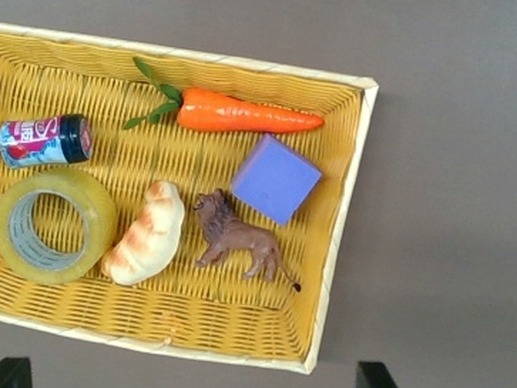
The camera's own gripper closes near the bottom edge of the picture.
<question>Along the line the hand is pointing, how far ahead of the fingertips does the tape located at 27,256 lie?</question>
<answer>roughly 0.385 m</answer>
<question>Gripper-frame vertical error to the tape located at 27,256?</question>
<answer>0.068 m down</answer>
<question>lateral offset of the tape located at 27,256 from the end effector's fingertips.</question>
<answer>0.194 m left</answer>
